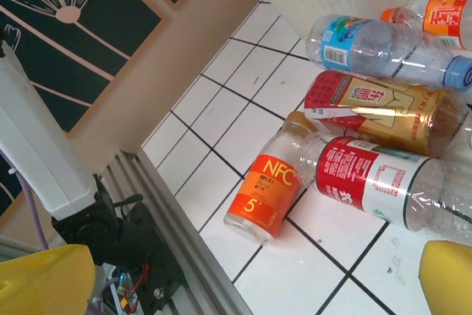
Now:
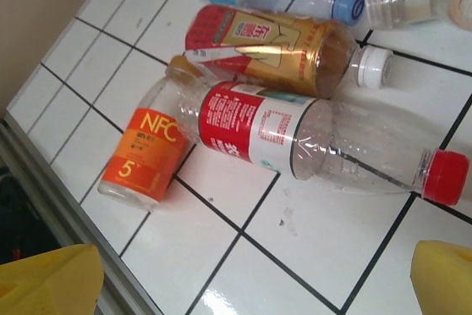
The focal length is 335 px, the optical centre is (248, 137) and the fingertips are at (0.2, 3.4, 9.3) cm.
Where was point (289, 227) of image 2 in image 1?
[397, 276]
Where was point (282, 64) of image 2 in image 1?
[396, 125]
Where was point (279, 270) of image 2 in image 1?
out of view
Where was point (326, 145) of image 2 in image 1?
[438, 200]
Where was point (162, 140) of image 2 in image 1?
[281, 184]
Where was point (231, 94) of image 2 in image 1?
[347, 148]
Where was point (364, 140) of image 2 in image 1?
out of view
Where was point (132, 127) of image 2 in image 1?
[255, 170]
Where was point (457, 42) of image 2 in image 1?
out of view
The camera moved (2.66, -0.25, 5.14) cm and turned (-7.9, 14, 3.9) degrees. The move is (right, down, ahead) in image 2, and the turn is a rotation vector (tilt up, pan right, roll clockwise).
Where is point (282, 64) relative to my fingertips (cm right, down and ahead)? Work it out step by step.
Match in image 1: (396, 125)
Lens distortion: small
Without the rotation = (396, 125) rotated by (7.9, -14, -3.9) degrees = (305, 74)
Shift in x = 305 - 282 = 23 px
Pixels from centre = 305 - 248 = 57 px
Depth = (focal length · move right - pixels from centre · move ahead) / shift = (335 · 2.66 - 57 · 5.14) / 23 = (891.1 - 292.98) / 23 = 598.12 / 23 = 26.0 cm
Right of the camera = (x - centre x) · depth / focal length = (282 - 248) · 26.0 / 335 = 2.6 cm
Down from the camera = (y - centre y) · depth / focal length = (64 - 137) · 26.0 / 335 = -5.7 cm
Offset = (right, down, depth) - fingertips = (2.6, -5.7, 26.0) - (0.2, 3.4, 9.3) = (2.4, -9.1, 16.7) cm
Would closing now pinch that exact spot? no
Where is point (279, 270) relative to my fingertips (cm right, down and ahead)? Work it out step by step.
Match in image 1: out of view, so can't triangulate
Estimated depth ≈ 25.9 cm
Right of the camera = (x - centre x) · depth / focal length = (279 - 248) · 25.9 / 335 = 2.4 cm
Down from the camera = (y - centre y) · depth / focal length = (270 - 137) · 25.9 / 335 = 10.3 cm
Offset = (right, down, depth) - fingertips = (2.4, 10.3, 25.9) - (0.2, 3.4, 9.3) = (2.2, 6.9, 16.6) cm
Would closing now pinch that exact spot? no
